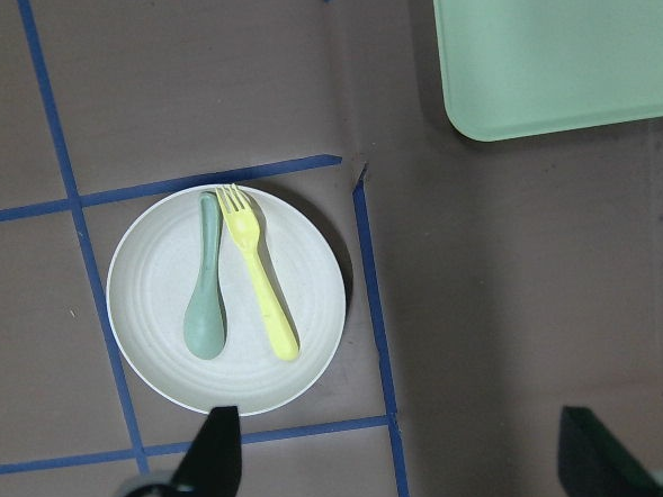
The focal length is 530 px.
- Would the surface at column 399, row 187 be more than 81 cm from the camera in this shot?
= No.
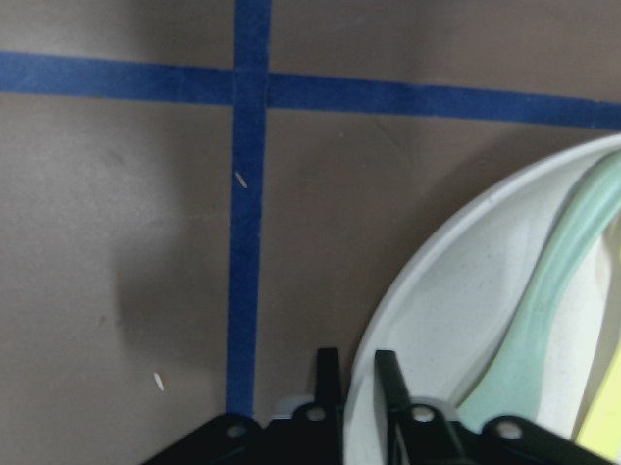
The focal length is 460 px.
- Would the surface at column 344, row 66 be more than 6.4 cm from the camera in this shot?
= Yes.
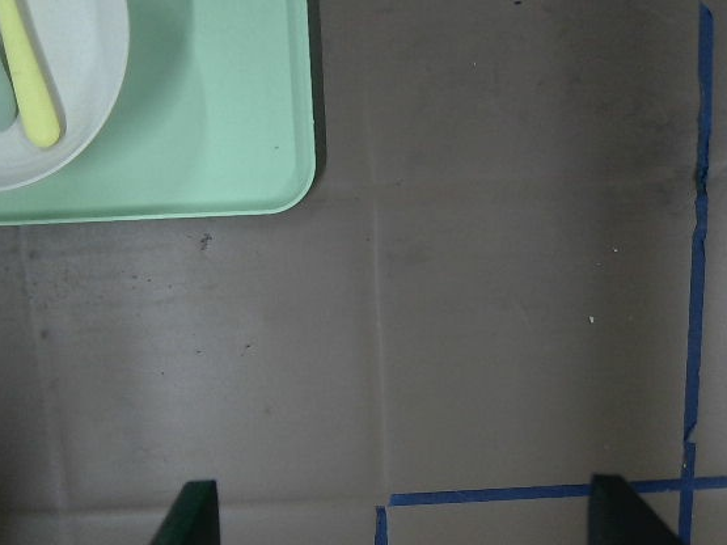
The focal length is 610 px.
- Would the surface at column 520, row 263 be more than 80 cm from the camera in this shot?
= No.
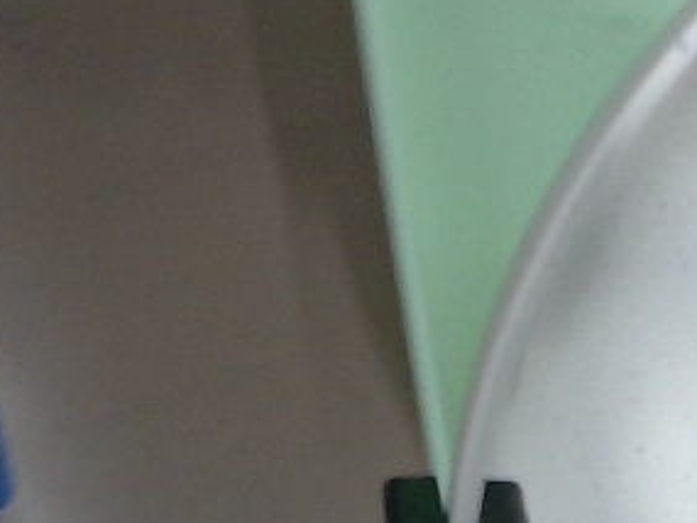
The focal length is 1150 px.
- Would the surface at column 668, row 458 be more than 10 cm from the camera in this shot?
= Yes.
